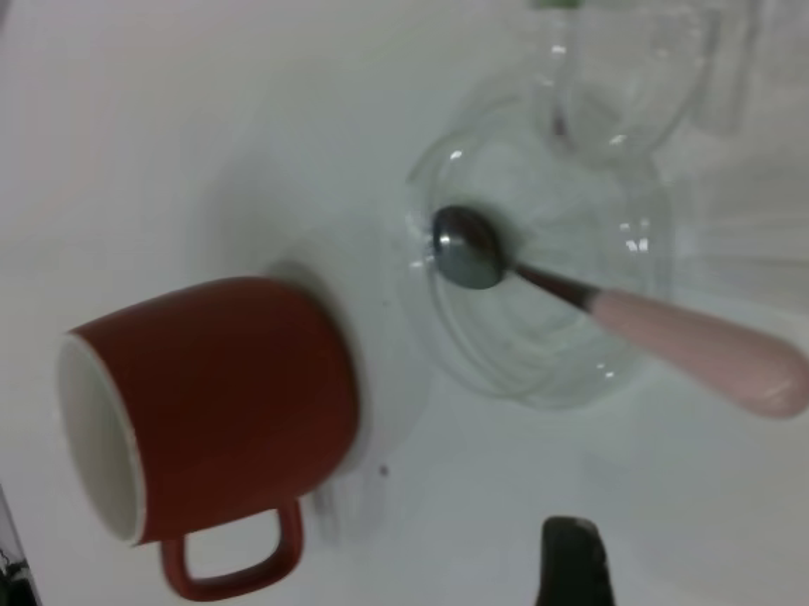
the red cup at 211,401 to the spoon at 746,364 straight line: 19.4 centimetres
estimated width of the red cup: 11.1 centimetres
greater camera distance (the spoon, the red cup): the red cup
